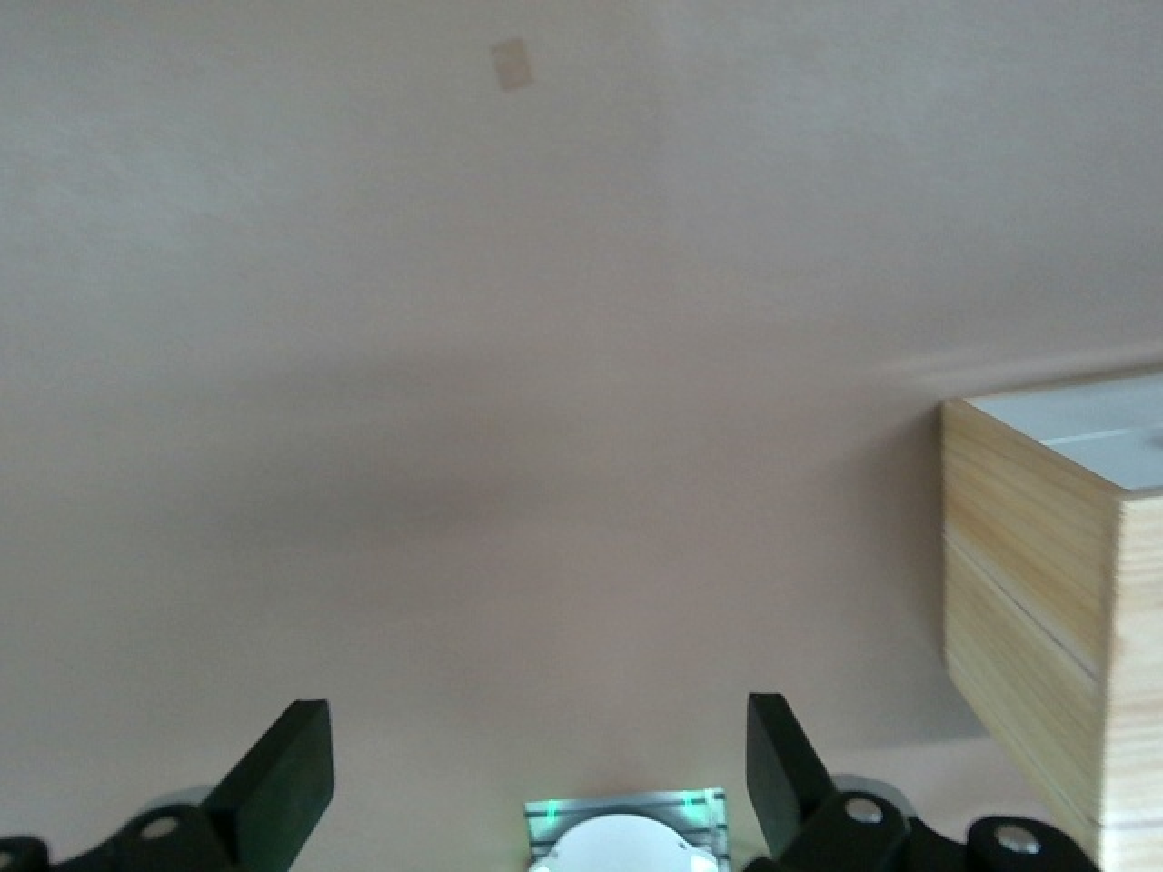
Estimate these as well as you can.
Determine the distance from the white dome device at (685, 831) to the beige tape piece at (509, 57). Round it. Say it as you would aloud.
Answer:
Sixty-nine centimetres.
